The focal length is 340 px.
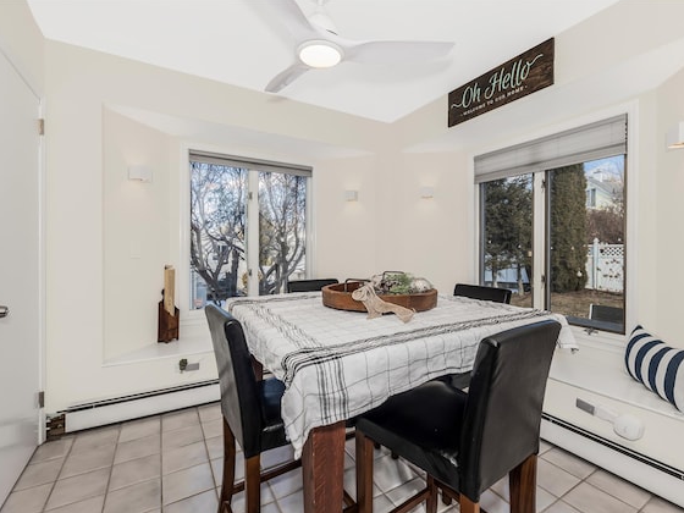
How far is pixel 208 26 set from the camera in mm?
2317

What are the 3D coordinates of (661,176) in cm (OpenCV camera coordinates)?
(200, -50, 207)

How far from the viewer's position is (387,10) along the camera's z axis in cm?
210

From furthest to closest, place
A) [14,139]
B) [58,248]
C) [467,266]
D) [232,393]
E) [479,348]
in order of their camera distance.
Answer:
[467,266], [58,248], [14,139], [232,393], [479,348]

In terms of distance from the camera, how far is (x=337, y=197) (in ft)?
12.7

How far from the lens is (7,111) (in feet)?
5.85

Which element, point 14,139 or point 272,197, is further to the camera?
point 272,197

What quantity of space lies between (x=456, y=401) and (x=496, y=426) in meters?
0.33

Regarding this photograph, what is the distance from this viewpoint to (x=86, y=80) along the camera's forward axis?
2.41m

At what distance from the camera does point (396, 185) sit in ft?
12.5

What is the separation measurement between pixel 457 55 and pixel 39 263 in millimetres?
3149

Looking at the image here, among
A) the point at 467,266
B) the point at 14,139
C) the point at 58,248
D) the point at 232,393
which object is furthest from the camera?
the point at 467,266

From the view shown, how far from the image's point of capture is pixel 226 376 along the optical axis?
1360mm

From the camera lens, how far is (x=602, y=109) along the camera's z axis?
238 cm

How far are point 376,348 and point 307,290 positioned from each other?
196 centimetres

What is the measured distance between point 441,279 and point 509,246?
760mm

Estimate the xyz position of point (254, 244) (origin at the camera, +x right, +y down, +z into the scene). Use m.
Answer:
(-0.90, -0.12, 3.63)

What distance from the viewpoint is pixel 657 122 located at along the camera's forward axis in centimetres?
211

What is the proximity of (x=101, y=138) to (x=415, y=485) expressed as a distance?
2952 millimetres

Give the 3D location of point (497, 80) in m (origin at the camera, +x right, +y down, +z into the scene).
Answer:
(1.19, -1.35, 2.58)

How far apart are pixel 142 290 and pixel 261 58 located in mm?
2099

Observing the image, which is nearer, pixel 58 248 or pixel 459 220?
pixel 58 248

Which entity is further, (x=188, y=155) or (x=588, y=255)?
(x=188, y=155)
